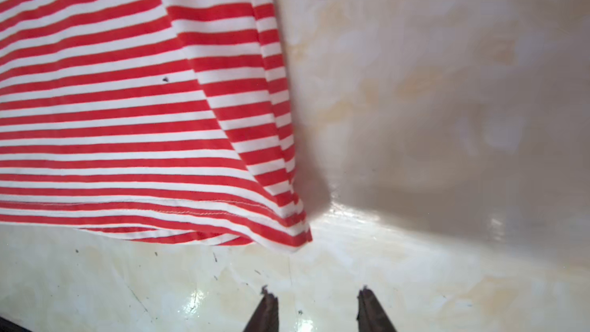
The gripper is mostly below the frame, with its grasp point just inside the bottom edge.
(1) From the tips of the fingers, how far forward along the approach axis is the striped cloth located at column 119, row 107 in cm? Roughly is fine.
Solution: 8 centimetres
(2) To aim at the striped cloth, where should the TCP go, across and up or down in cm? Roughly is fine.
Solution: left by 11 centimetres, up by 4 centimetres
